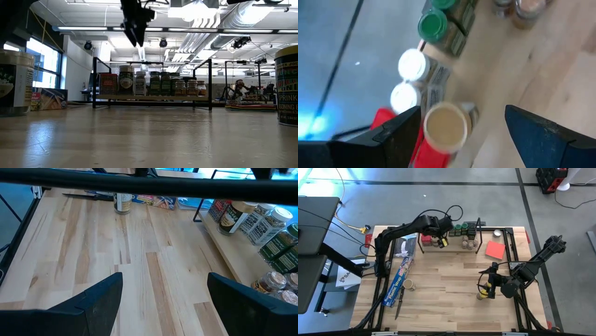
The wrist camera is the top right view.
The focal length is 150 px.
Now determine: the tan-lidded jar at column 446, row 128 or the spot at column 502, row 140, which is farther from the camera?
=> The spot at column 502, row 140
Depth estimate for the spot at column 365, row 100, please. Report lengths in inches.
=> About 50.3 in
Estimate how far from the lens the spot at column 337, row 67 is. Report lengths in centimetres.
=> About 141.3 cm
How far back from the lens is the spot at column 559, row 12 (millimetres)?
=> About 280 mm
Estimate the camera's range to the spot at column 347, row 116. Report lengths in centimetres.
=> About 134.4 cm
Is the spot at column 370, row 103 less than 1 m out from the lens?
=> No
